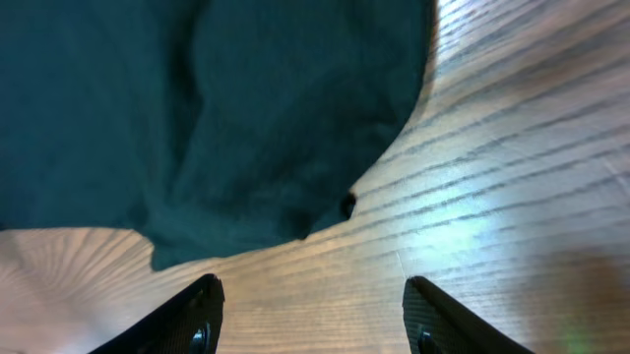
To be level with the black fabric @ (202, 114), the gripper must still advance 9.4 centimeters.
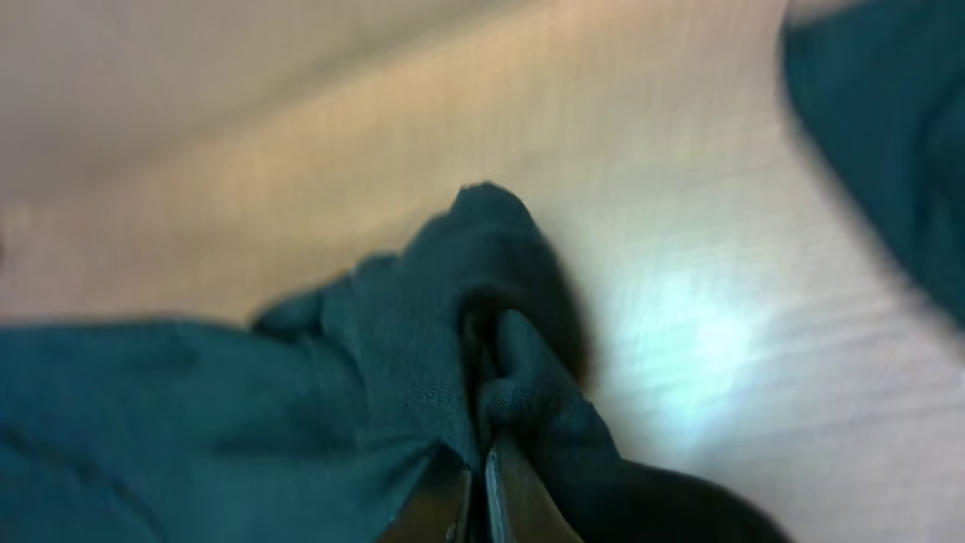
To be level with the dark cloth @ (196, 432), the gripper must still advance 15.6 centimeters.
